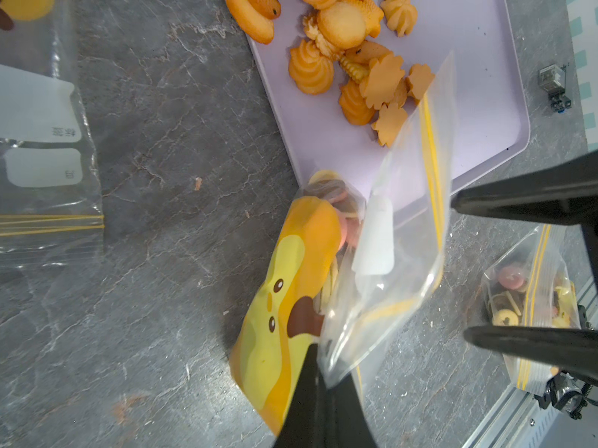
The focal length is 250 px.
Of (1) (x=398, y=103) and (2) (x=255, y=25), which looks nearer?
(2) (x=255, y=25)

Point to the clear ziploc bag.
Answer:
(388,271)

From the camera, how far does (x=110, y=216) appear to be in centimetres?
16.6

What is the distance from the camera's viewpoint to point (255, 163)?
0.653ft

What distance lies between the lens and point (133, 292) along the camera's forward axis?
17.1 cm

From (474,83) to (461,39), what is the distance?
53mm

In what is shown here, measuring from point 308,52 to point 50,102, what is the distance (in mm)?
160

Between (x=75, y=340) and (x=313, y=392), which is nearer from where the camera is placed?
(x=313, y=392)

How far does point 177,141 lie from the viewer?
7.05 inches

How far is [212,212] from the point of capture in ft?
0.616

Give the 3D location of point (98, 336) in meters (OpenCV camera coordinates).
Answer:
(-0.119, 0.063, 0.164)

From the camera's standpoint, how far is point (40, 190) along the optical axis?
14.1 centimetres

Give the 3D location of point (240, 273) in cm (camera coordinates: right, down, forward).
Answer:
(-4.3, 3.5, 19.5)

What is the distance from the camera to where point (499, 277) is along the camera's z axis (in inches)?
12.02

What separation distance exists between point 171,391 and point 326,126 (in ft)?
0.720

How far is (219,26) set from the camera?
0.618 ft

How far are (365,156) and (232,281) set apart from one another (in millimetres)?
158

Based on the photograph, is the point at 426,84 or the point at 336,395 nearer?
the point at 336,395
